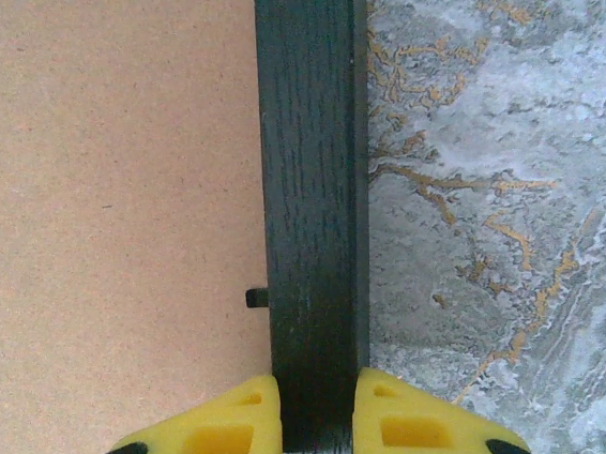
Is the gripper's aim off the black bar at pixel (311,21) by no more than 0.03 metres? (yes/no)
no
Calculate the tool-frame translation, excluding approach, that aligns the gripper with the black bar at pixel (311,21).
left: 0.001 metres / up: 0.075 metres
